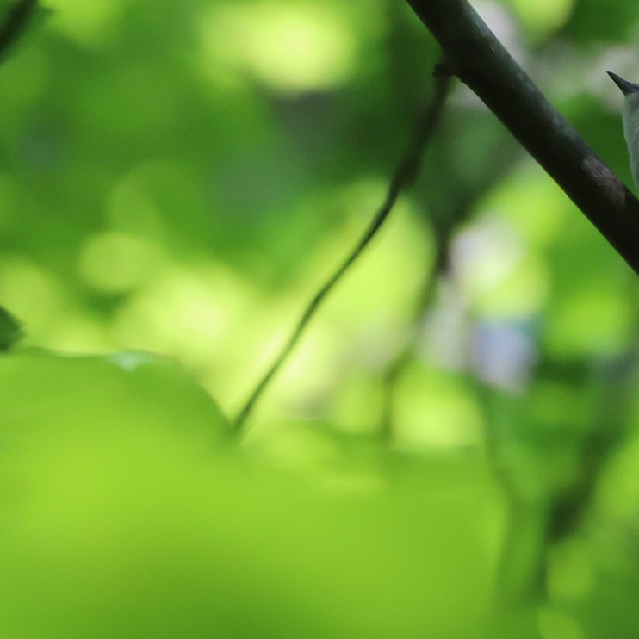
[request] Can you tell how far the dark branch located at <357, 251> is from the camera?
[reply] Its depth is about 452 mm.
